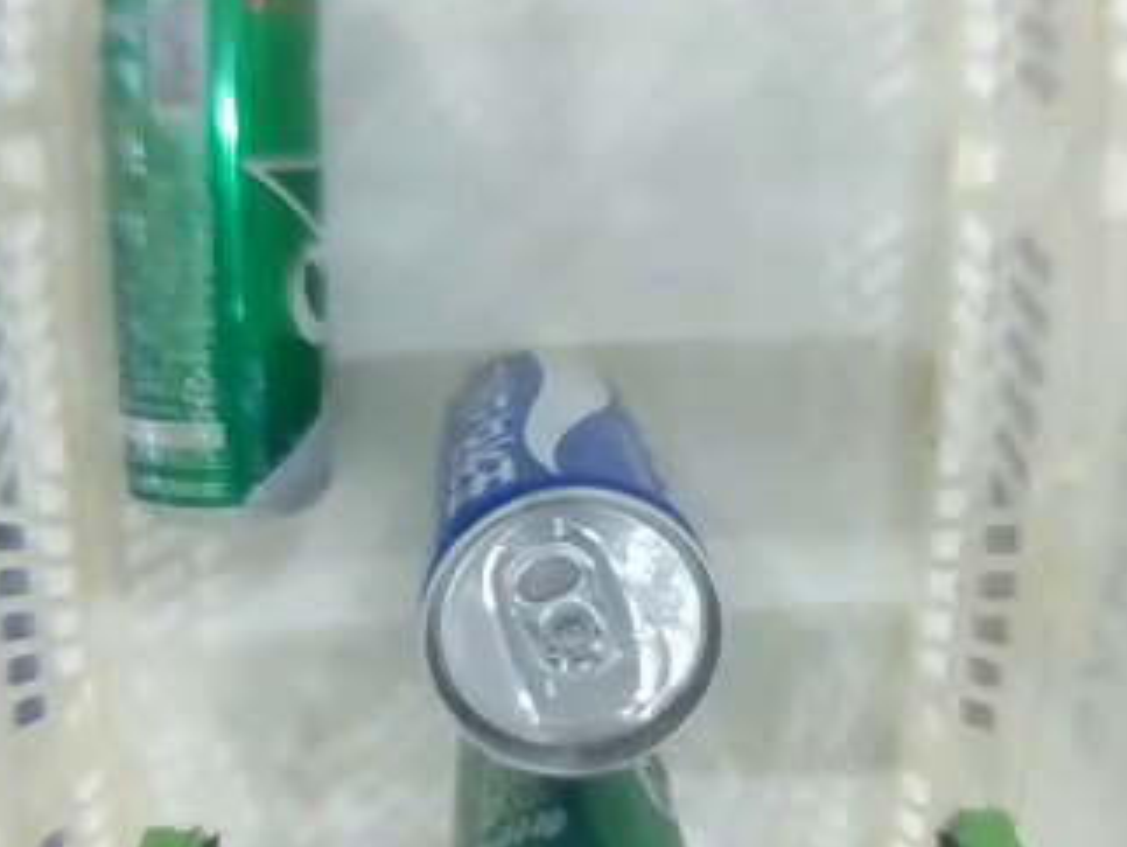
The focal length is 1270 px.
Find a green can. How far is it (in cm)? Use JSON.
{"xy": [222, 225], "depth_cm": 26.7}
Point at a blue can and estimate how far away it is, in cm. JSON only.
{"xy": [565, 572], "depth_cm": 20.6}
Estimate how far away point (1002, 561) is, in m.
0.280
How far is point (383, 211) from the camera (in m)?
0.316
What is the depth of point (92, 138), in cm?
31.0
